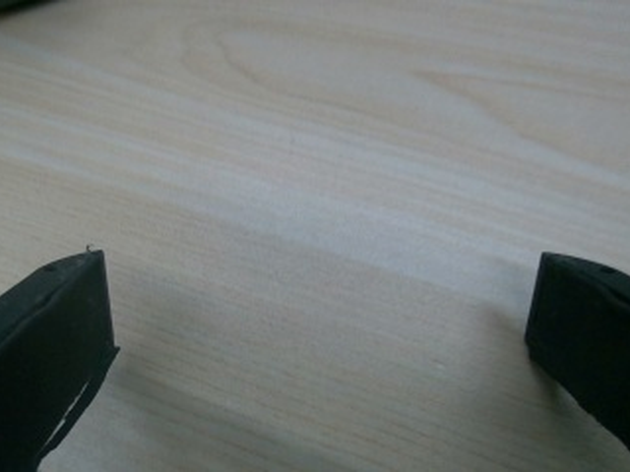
<question>camera to pixel <554, 431> distance pls</question>
<answer>9.3 cm</answer>
<question>Tell me the distance from the viewpoint to pixel <416, 343>.</question>
<answer>10.1 cm</answer>
<question>What's the range from the camera to pixel <504, 107>?</question>
<answer>13.4 cm</answer>
<question>Pixel <445, 378> is less than 6.4 cm from camera, true? Answer yes or no.</question>
<answer>no</answer>
<question>Check if pixel <430, 54> is closer to camera than pixel <329, 451>. Answer yes or no.</question>
<answer>no</answer>
<question>What's the depth of pixel <528, 329> in this frame?</question>
<answer>10.0 cm</answer>
